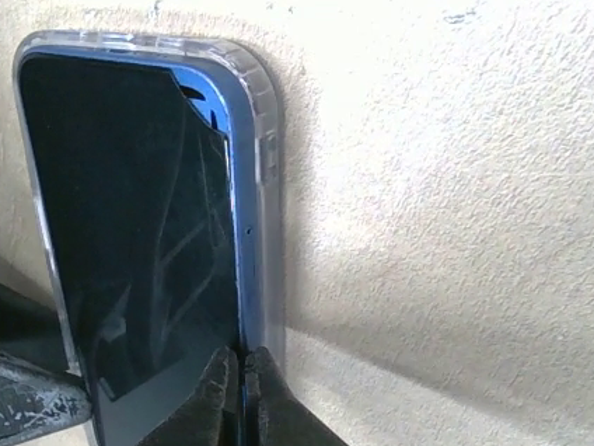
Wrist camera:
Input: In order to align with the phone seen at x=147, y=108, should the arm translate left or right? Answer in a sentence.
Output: In this image, the phone seen at x=147, y=108 sits on the gripper's left.
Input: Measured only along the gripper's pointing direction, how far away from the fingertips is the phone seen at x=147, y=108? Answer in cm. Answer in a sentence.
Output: For the fingertips to be even with the phone seen at x=147, y=108, the arm must advance 3.6 cm.
